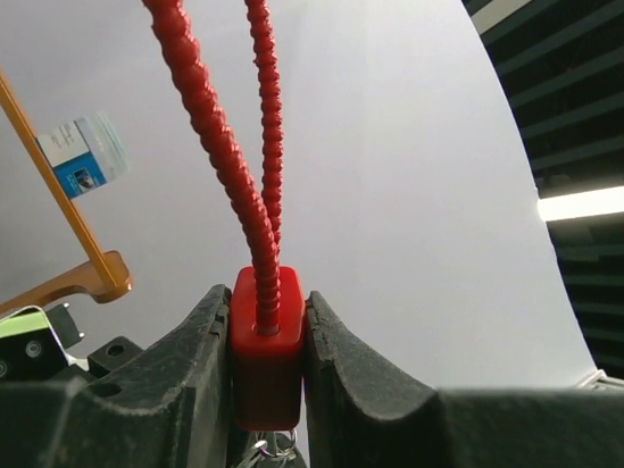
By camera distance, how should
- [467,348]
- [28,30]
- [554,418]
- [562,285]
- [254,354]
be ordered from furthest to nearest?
[562,285] → [467,348] → [28,30] → [254,354] → [554,418]

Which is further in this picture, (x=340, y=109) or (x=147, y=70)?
(x=340, y=109)

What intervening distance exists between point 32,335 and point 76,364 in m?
0.026

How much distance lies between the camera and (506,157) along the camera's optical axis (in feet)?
2.731

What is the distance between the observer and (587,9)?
200.4cm

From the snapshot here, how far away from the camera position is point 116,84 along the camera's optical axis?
65.9 centimetres

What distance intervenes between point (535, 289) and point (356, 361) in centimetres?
85.3

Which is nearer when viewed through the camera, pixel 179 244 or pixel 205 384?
pixel 205 384

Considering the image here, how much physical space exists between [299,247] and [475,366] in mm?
363

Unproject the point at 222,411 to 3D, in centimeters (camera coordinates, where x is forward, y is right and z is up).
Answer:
(11.2, -2.1, -4.1)

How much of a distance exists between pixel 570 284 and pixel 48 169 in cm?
277.3

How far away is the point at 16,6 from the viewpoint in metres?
0.624

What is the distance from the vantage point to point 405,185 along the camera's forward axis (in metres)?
0.768

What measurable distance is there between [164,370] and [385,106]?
72.2cm

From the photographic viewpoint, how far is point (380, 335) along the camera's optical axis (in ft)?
2.480

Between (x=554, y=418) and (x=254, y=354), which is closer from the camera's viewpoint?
(x=554, y=418)

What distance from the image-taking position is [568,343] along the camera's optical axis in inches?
34.84

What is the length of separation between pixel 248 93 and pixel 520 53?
201.5 cm

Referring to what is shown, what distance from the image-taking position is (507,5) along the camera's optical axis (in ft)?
7.376

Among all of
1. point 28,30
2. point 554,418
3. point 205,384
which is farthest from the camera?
point 28,30

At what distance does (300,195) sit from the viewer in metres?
0.712

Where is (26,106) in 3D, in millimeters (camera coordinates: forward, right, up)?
(622, -378, 169)

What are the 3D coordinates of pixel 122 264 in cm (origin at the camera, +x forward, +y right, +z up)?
(49.4, -19.7, -3.1)
